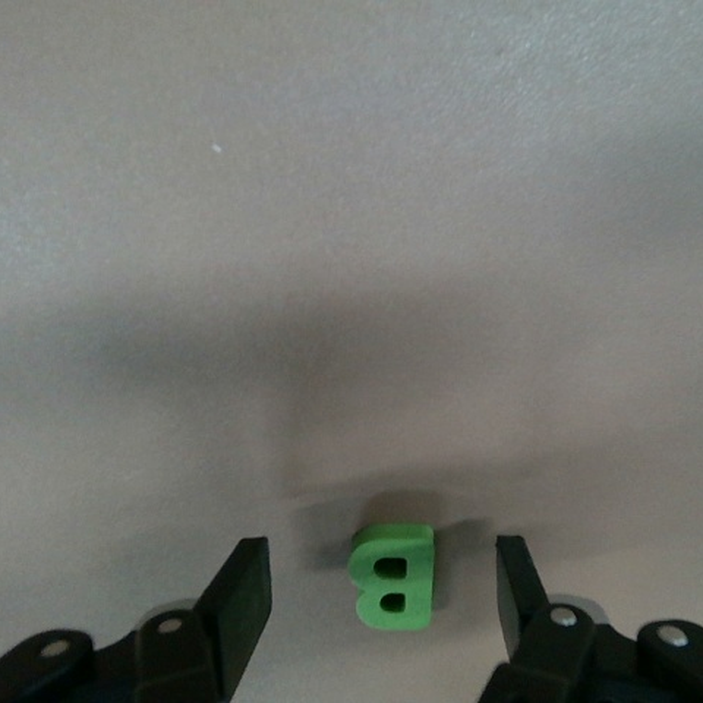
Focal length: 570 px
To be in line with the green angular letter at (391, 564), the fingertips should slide 0.3 cm to the right.
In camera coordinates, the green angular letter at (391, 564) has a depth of 16.0 cm.
